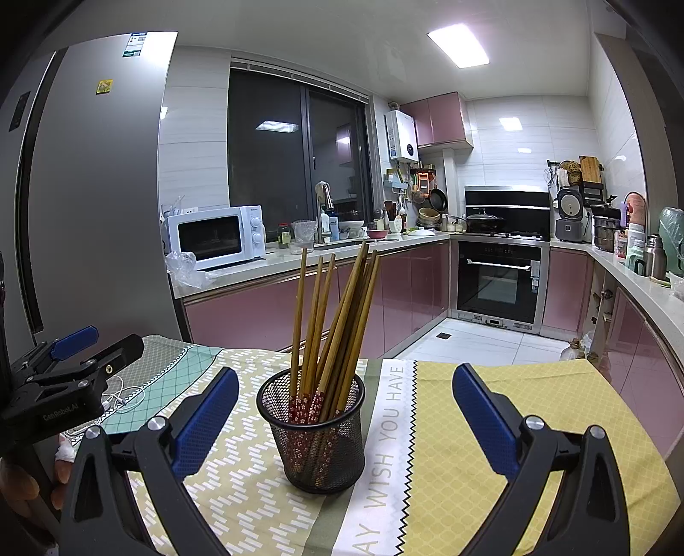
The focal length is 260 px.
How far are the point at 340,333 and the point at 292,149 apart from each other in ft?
6.213

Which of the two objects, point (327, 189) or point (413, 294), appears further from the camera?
point (413, 294)

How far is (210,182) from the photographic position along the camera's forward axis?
49.46 inches

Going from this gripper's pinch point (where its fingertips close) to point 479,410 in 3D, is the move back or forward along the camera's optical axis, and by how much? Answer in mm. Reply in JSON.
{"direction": "back", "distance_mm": 49}

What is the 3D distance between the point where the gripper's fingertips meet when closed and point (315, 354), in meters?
0.116

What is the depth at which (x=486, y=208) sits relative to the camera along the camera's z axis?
2187 millimetres

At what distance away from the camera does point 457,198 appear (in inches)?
97.48

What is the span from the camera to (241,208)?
1055mm

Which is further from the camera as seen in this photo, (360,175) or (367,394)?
(360,175)

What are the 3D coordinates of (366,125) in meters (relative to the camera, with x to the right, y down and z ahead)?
(0.220, -1.696, 2.211)

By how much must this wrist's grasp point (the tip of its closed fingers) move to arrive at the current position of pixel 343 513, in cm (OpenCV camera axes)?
(-0.1, 15.2, 4.1)

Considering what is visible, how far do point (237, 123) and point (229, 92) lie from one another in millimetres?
265

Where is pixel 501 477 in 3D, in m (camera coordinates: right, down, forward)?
(0.151, 0.173, 0.173)

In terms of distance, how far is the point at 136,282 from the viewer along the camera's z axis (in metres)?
0.584

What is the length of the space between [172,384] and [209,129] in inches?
57.84

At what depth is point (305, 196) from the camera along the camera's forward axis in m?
1.878

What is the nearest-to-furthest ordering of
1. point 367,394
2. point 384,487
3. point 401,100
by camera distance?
point 384,487
point 367,394
point 401,100

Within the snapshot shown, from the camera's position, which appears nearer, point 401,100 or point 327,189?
point 327,189

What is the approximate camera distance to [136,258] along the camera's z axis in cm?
57.3

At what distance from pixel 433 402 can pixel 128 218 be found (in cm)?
84.0

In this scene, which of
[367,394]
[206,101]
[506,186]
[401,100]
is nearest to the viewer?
[367,394]

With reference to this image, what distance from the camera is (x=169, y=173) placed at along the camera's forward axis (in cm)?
106.3

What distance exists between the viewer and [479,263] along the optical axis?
2019mm

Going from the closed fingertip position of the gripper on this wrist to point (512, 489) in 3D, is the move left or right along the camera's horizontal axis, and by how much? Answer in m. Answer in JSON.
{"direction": "right", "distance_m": 0.039}

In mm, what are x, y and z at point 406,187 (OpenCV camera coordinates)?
(634, -1108, 2460)

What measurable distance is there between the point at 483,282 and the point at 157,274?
2.306 meters

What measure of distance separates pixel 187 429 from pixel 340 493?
0.193 meters
